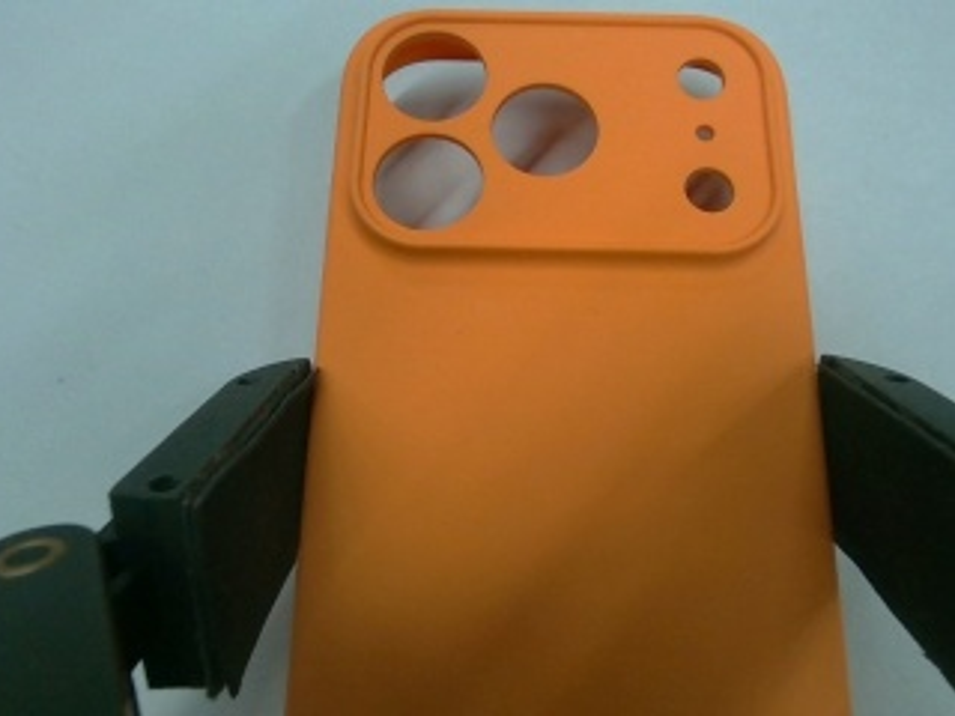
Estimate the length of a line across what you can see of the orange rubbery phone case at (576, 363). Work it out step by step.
Physical size: about 6.5 cm
Edge pixels: (320, 363), (813, 363)
Apparent size = 813 - 320 = 493 px
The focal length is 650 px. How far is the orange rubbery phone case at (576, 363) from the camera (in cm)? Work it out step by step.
Depth = focal length * physical size / apparent size = 650 * 6.5 / 493 = 8.6 cm
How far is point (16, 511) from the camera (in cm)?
10.2
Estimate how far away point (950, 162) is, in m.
0.117
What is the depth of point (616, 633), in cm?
7.7
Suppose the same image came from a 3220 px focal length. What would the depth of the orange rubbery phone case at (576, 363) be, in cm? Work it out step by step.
Depth = focal length * physical size / apparent size = 3220 * 6.5 / 493 = 42.5 cm
